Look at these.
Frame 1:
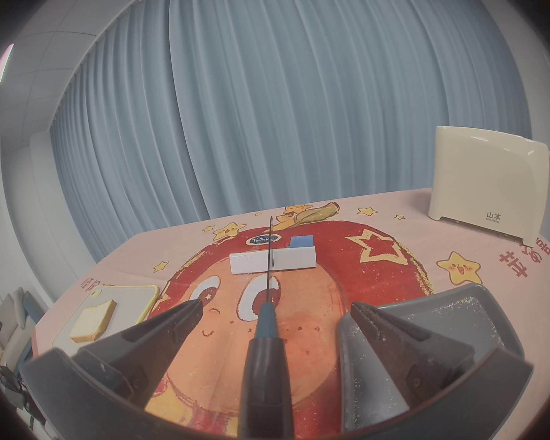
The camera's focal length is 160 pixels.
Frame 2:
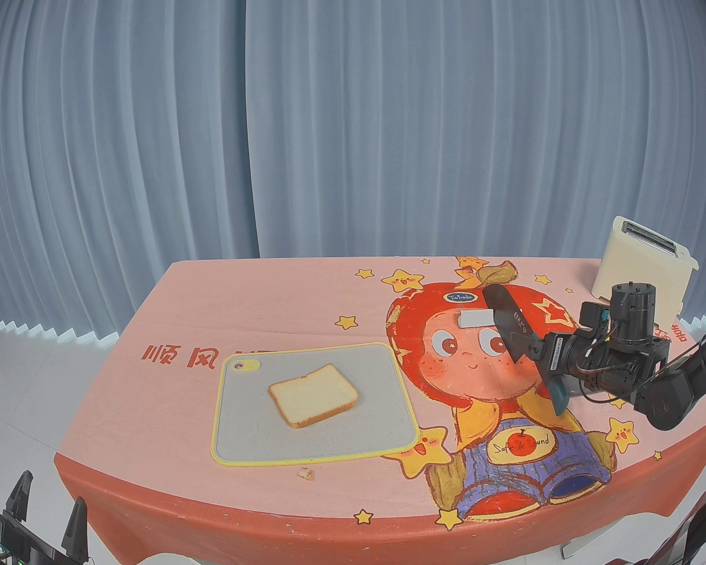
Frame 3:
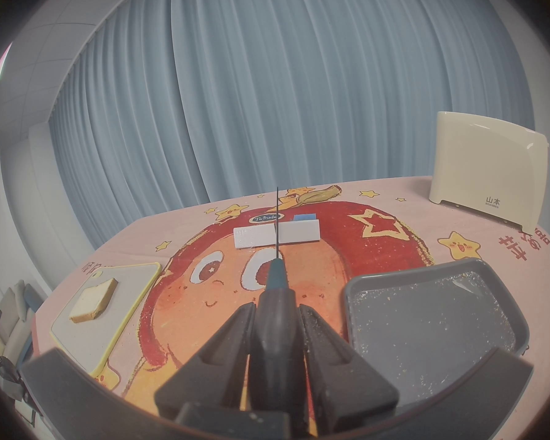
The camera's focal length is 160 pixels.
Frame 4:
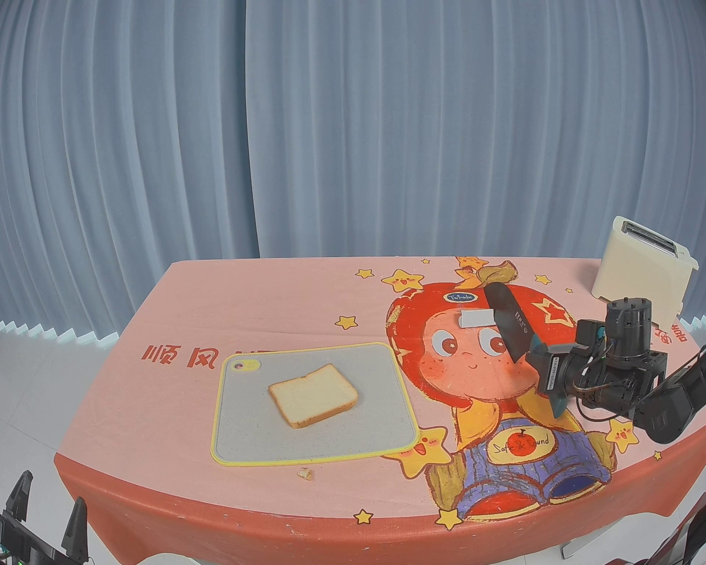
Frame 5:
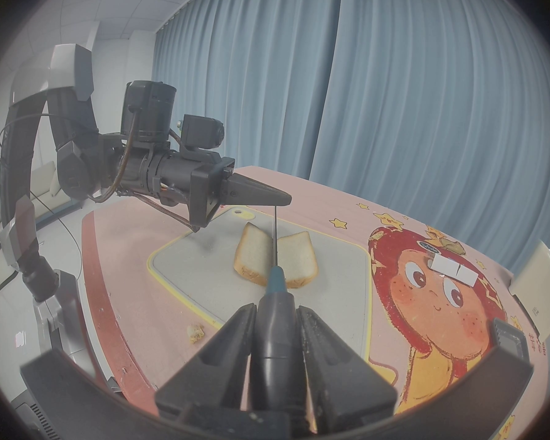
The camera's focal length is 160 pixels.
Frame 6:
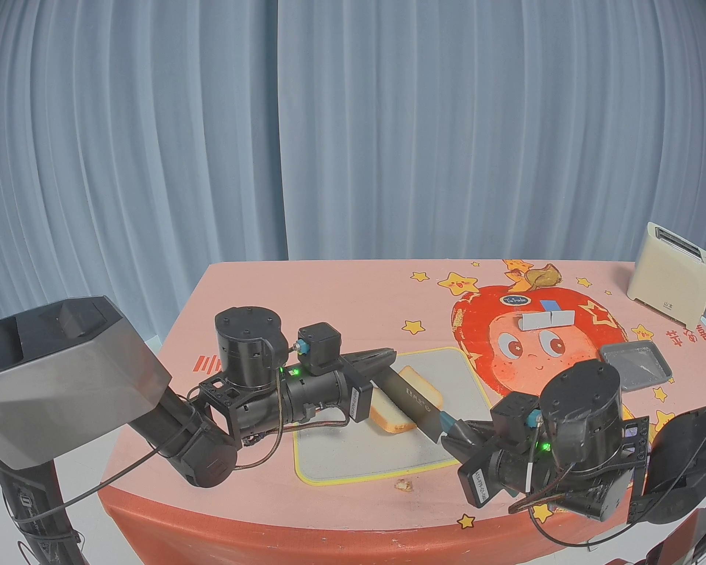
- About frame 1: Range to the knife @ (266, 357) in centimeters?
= 5.8
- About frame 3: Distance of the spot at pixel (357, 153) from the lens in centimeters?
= 77.3
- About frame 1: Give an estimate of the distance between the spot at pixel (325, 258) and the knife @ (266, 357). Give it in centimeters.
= 16.1
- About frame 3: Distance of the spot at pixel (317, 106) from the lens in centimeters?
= 68.7
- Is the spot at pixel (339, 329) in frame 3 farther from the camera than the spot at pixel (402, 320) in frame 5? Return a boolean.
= false
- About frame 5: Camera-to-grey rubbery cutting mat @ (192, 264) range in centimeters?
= 17.0
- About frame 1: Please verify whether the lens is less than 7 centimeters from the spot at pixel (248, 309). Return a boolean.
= false
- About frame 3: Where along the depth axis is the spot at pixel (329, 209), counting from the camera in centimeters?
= 27.1
